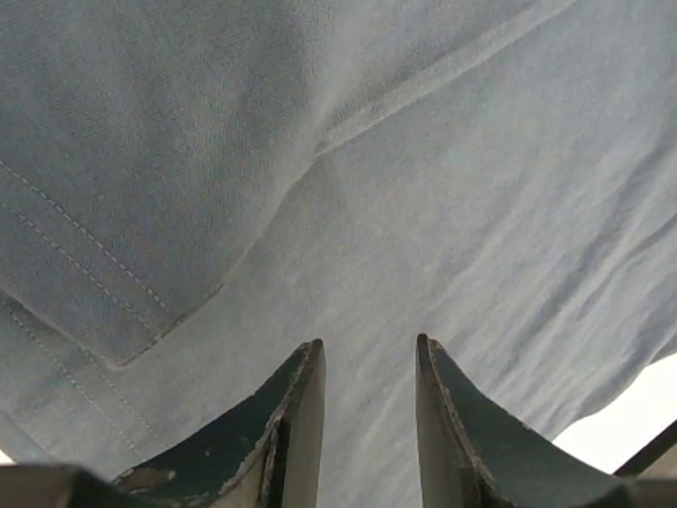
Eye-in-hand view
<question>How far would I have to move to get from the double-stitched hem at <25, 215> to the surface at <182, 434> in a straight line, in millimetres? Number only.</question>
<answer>84</answer>
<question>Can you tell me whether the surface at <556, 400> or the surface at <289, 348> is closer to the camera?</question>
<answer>surface at <289, 348></answer>
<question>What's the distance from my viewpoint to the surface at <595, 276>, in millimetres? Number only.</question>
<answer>262</answer>
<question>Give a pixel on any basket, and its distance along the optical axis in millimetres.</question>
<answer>not in frame</answer>
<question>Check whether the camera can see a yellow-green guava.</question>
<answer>nope</answer>
